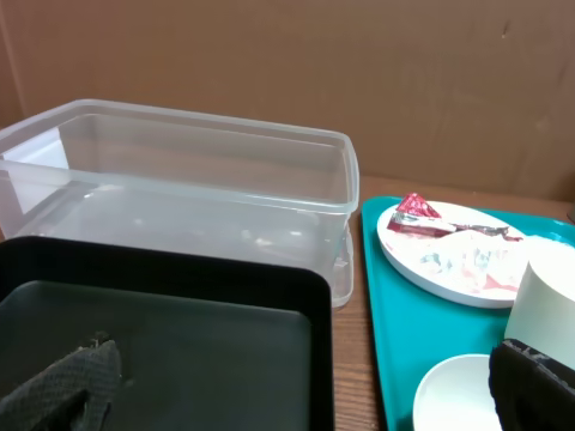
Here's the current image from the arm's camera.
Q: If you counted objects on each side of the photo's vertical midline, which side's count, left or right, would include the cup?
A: right
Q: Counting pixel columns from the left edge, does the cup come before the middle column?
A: no
